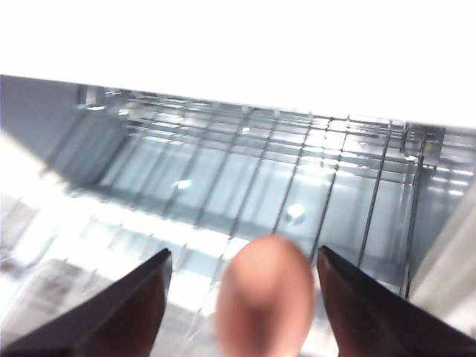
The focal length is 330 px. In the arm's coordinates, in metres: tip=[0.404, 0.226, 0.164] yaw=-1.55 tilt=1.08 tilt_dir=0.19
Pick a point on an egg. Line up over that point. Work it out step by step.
Egg: at (265, 302)
Spot straight below the gripper: (257, 274)
Error right in the image ≈ 0.003 m
Error up in the image ≈ -0.011 m
Image right, in the arm's axes = (cos(yaw), sin(yaw)) = (cos(-1.55), sin(-1.55)) = (0.021, -1.000)
Image up, in the arm's axes = (-sin(yaw), cos(yaw)) = (1.000, 0.021)
Move = error right * image right + error up * image up = 0.003 * (0.021, -1.000) + (-0.011) * (1.000, 0.021) = (-0.011, -0.003) m
Goal = tip + move = (0.404, 0.226) + (-0.011, -0.003) = (0.393, 0.223) m
Distance to move = sqrt((-0.011)^2 + (-0.003)^2) = 0.011 m
Lined up already (within 0.02 m)? 0.011 < 0.02, so yes
